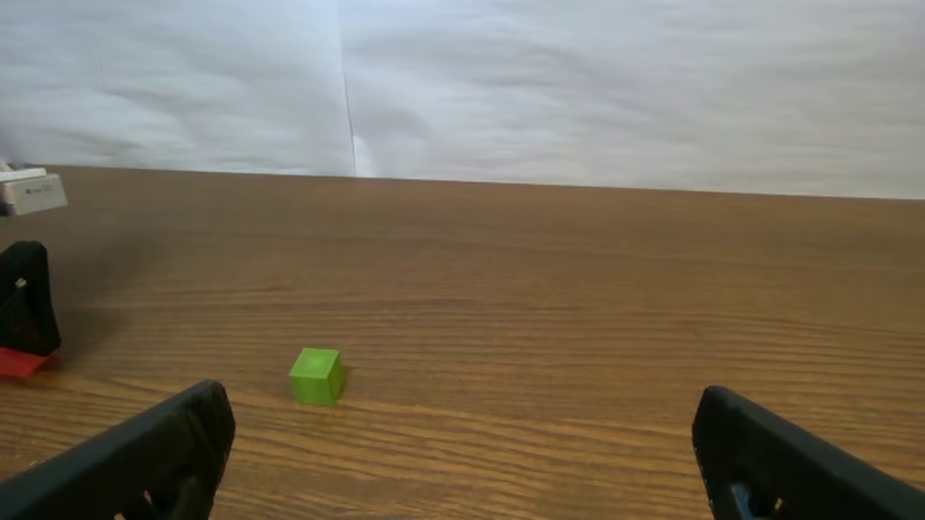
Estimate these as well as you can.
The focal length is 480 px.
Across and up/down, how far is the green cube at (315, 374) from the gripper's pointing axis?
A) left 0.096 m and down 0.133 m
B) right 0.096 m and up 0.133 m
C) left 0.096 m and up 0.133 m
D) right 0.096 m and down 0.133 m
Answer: A
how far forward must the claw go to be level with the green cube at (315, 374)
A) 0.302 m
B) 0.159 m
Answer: B
